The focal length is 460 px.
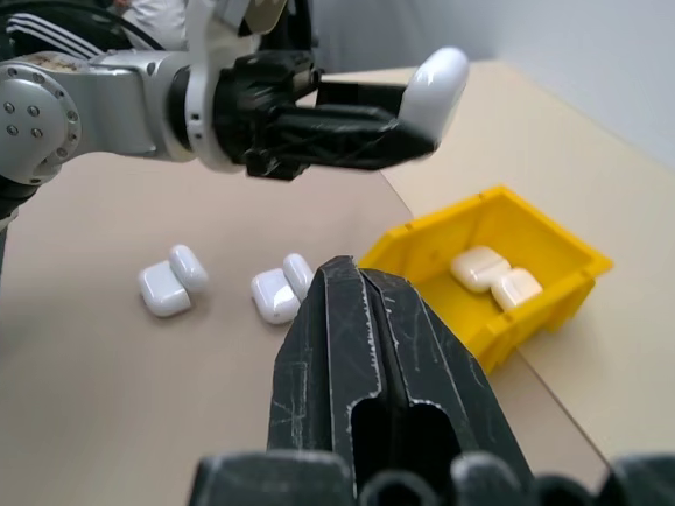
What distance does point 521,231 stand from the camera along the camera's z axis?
1.285 ft

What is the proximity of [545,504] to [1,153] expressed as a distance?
0.954 ft

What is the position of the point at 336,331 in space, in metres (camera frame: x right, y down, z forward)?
(0.000, 0.011, 0.068)

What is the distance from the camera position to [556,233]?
36.9 cm

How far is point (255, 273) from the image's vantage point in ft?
1.247

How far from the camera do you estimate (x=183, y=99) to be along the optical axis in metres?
0.233

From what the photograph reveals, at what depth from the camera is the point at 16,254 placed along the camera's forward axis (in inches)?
14.14

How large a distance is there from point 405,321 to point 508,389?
298 mm

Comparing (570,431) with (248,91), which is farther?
(570,431)

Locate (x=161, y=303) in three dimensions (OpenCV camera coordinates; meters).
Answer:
(-0.130, 0.037, 0.336)

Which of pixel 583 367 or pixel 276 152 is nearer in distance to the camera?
pixel 276 152

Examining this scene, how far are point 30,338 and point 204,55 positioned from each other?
236mm

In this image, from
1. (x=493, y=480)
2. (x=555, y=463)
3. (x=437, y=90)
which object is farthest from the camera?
(x=555, y=463)

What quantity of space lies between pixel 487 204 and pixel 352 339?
351mm

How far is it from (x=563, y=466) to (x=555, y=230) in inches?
6.82

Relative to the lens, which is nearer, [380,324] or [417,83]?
[380,324]

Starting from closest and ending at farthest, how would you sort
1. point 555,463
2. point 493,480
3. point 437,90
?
point 493,480 → point 437,90 → point 555,463

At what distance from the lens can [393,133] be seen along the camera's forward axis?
0.684ft

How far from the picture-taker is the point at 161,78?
0.229 metres

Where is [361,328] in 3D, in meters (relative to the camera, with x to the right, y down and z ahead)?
(0.004, 0.011, 0.068)

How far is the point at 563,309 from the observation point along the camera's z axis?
13.96 inches

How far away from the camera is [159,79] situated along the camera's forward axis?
9.01 inches

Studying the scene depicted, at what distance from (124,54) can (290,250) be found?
0.676ft
